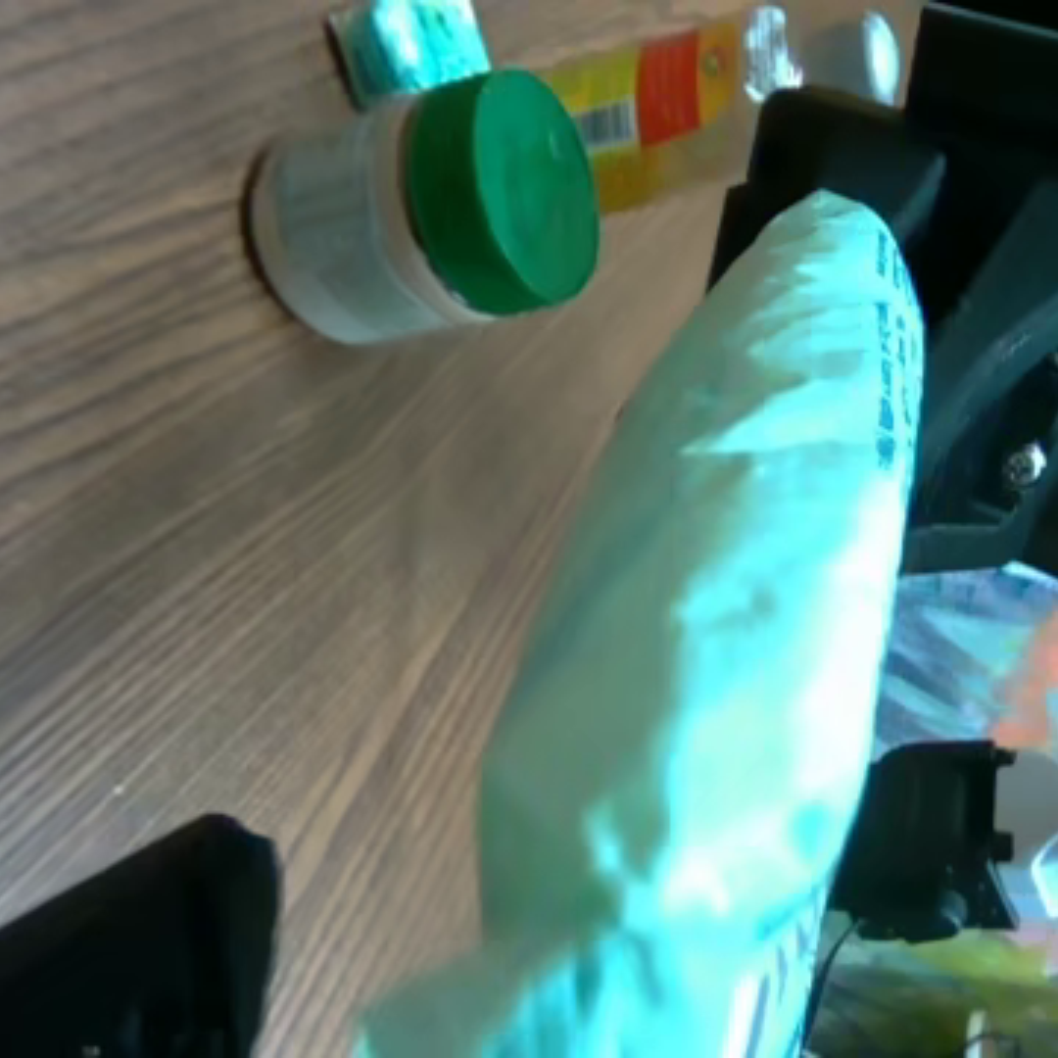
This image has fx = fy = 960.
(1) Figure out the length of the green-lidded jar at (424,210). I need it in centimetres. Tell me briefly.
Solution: I'd guess 10.1cm.
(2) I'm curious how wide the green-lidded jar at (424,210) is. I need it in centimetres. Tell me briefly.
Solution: I'd say 6.2cm.
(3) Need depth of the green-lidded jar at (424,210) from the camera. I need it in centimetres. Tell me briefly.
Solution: About 25.6cm from the camera.
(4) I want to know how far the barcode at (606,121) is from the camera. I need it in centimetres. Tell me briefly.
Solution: The depth is 35.2cm.
